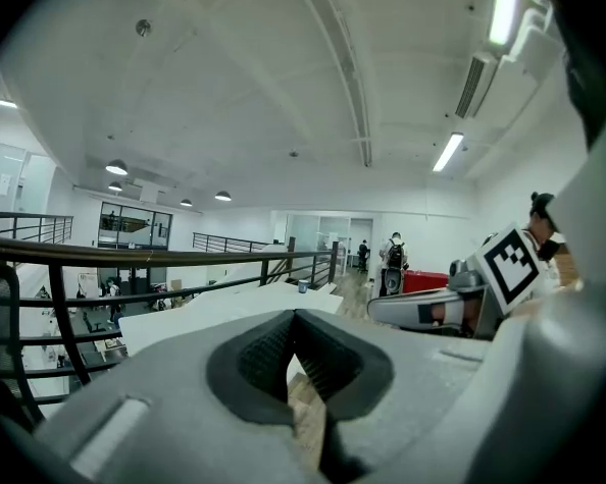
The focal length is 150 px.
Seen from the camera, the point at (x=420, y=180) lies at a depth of 140.2 inches.
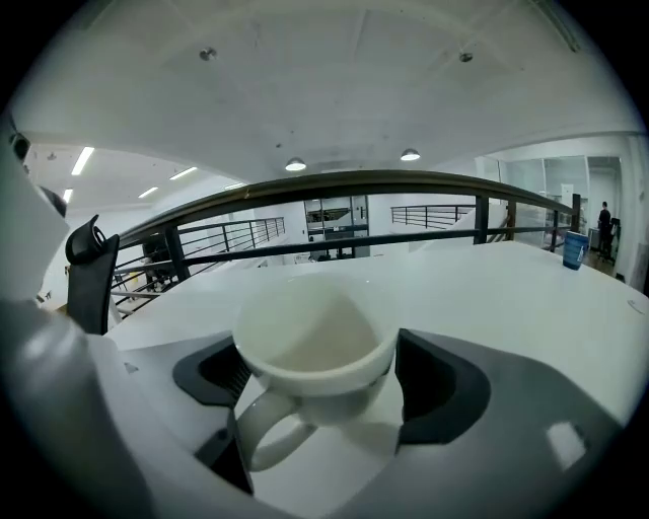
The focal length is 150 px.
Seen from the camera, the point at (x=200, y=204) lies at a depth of 18.3 inches.
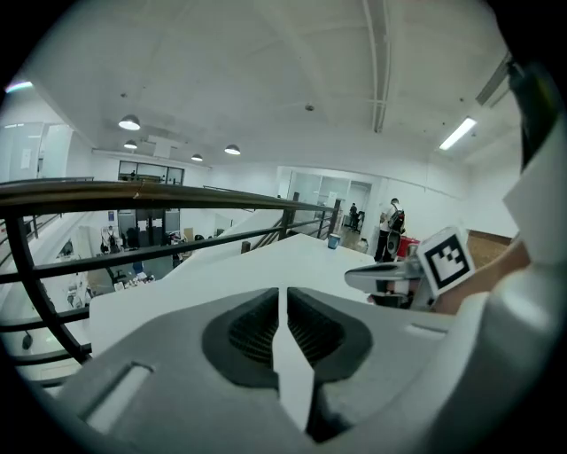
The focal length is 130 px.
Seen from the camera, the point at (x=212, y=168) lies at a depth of 236.9 inches.
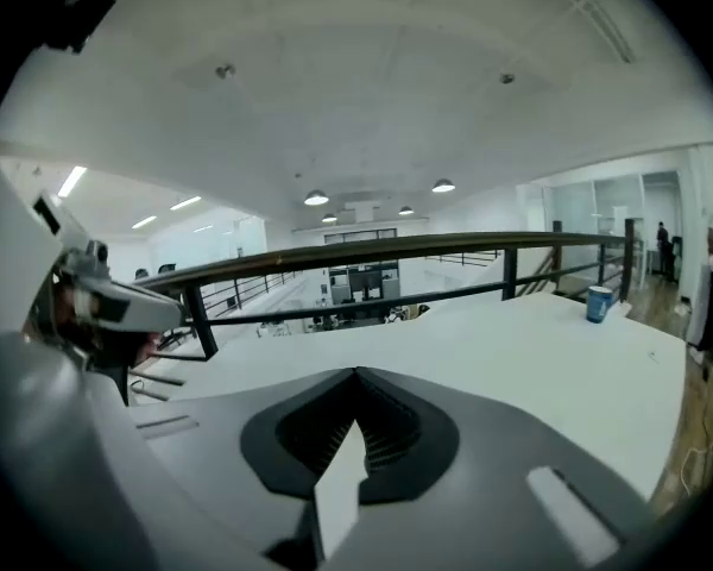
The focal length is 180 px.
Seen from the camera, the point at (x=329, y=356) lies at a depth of 16.5 inches.
